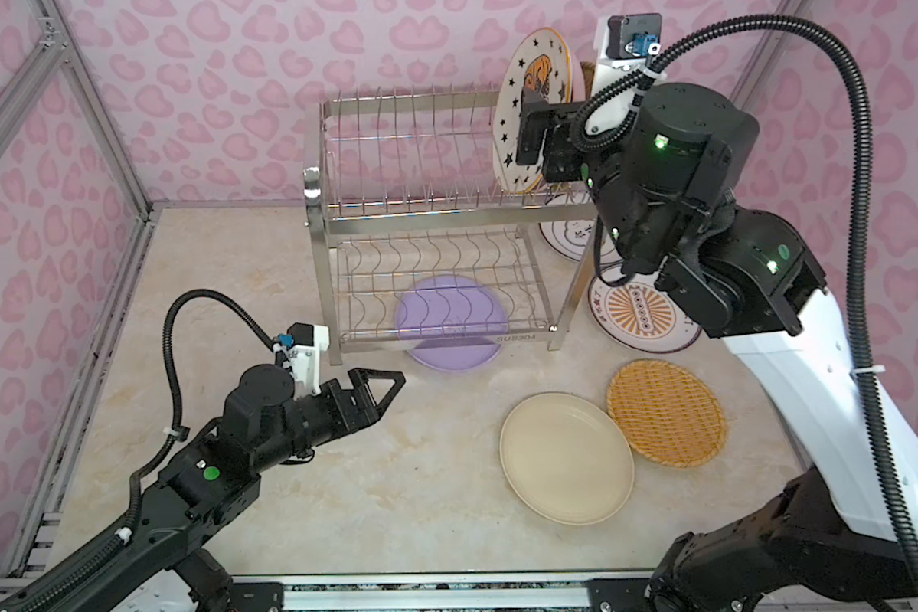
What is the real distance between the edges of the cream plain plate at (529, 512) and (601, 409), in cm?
20.0
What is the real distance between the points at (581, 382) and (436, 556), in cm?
37.0
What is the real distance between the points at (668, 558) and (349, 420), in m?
0.412
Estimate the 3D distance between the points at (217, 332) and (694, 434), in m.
0.809
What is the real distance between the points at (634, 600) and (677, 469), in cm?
20.3
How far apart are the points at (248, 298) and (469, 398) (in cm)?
44.6
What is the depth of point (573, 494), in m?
0.837
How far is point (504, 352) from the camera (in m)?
0.992
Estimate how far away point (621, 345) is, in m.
0.986
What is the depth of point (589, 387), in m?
0.956
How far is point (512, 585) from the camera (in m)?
0.778
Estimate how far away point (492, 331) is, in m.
0.985
